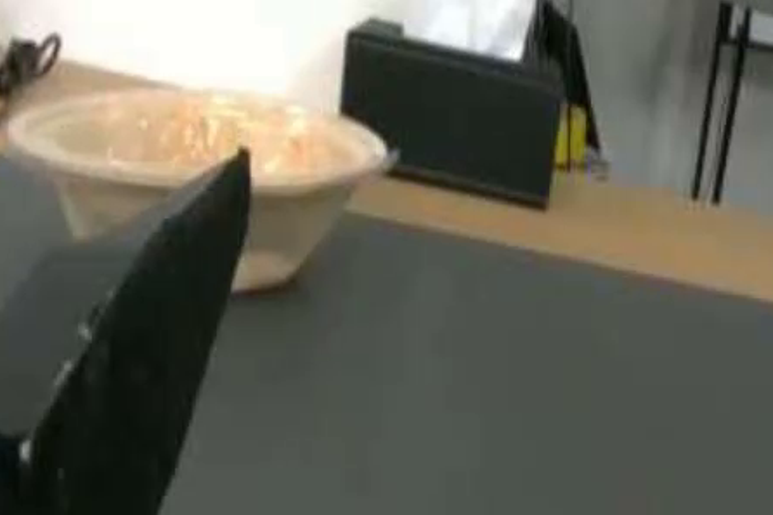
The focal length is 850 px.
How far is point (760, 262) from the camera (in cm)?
74.4
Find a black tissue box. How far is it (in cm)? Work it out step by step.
Location: (470, 123)
Endpoints: (341, 88), (557, 134)
Apparent size = sqrt((557 - 341)^2 + (134 - 88)^2) = 221 px
Physical size ≈ 19.4 cm
Depth = focal length * physical size / apparent size = 850 * 19.4 / 221 = 74.6 cm
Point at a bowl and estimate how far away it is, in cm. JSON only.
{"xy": [94, 167], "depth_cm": 40.1}
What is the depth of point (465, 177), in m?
0.759
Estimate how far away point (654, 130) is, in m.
3.167
